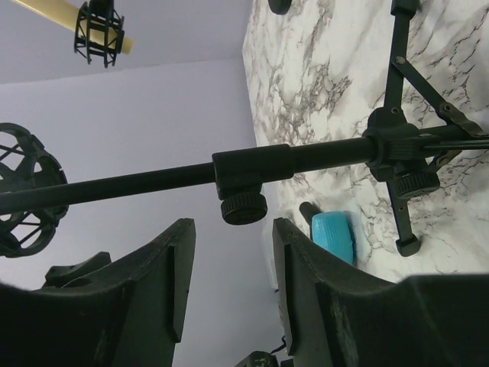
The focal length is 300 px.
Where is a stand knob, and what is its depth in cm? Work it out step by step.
Position in the image: (243, 208)
Edges: (221, 213), (266, 204)
Size in the image = √((266 − 221)² + (213 − 204)²) = 46 px
Real size ≈ 2.1 cm
Depth = focal length × real size / size in the image = 300 × 2.1 / 46 = 13.7 cm
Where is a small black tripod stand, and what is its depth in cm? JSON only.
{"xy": [393, 147], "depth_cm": 15.3}
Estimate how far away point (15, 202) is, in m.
0.14
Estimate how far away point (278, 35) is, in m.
0.52
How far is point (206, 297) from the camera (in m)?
0.84
